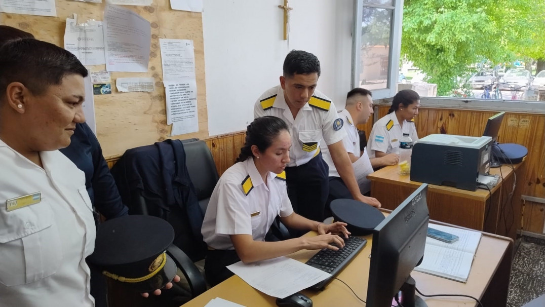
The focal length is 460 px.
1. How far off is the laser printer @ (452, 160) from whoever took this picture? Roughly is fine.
2.1 m
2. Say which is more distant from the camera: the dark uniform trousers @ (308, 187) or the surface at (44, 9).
The dark uniform trousers @ (308, 187)
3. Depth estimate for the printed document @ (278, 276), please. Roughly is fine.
1.4 m
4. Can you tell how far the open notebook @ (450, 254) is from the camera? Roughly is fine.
1.5 m
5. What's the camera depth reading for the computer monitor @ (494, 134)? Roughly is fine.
2.4 m
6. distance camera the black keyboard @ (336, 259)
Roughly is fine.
1.4 m
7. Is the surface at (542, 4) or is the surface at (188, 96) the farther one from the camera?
The surface at (542, 4)
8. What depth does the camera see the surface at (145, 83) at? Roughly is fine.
1.9 m
